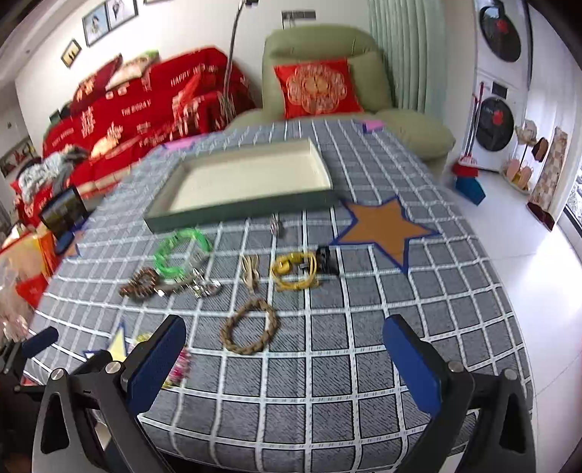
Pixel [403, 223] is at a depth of 297 mm.
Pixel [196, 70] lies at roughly 1257 mm from the camera.
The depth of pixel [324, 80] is 1006 mm.
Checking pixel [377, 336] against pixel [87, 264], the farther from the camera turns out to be pixel [87, 264].
